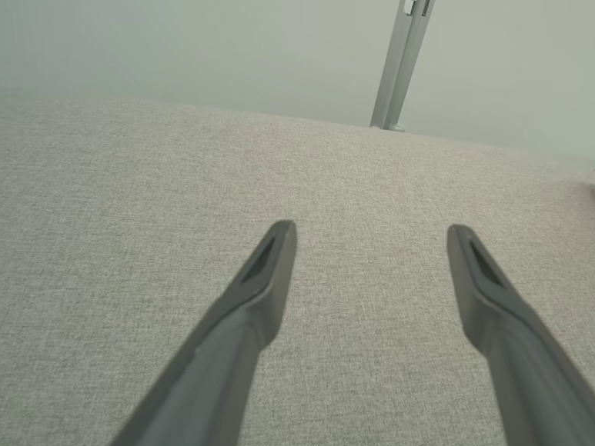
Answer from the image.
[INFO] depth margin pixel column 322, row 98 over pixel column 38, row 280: 49.3 cm.
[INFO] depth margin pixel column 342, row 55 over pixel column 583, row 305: 42.2 cm.
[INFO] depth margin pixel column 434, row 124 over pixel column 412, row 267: 51.2 cm.
